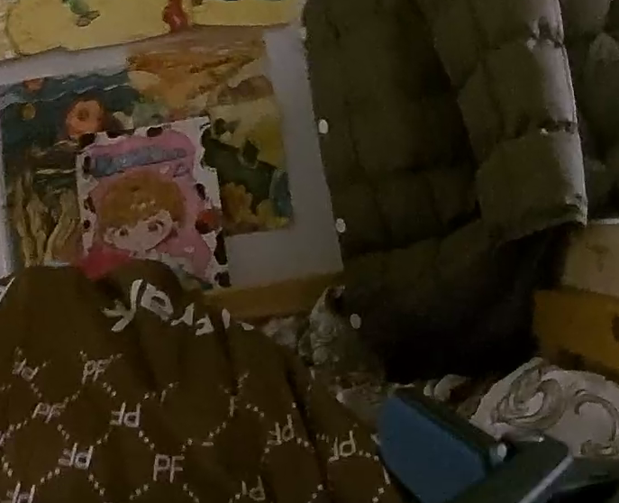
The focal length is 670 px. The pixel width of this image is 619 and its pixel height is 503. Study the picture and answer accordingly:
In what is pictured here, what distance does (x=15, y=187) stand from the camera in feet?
3.999

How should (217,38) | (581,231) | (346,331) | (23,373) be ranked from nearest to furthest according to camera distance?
(581,231) → (23,373) → (346,331) → (217,38)

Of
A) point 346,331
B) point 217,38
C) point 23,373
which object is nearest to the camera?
point 23,373

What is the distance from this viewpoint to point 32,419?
0.717 m

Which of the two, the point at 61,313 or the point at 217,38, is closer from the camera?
the point at 61,313

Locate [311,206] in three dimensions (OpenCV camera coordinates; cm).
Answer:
(0.4, -8.4, 127.8)

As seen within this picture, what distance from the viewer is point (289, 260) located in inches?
50.31

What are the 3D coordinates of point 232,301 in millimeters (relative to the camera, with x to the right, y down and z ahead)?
(-140, 92, 1238)

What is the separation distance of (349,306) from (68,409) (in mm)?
402

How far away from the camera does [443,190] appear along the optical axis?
2.743ft

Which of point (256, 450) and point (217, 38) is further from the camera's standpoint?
point (217, 38)

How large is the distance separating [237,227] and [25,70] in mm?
523

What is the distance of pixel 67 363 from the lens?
786mm

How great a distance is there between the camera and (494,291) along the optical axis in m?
0.761

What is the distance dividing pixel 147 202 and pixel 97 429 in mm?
615

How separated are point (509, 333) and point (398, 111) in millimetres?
307

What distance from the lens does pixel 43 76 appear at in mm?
1213

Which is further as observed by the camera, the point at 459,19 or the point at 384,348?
the point at 384,348

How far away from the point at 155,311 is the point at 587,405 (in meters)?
0.562

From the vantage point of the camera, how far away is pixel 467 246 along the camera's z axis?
0.756 meters

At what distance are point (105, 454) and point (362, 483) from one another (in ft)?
0.934

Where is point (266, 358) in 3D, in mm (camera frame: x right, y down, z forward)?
(-50, 128, 802)

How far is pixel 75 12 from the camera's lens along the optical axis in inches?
47.67
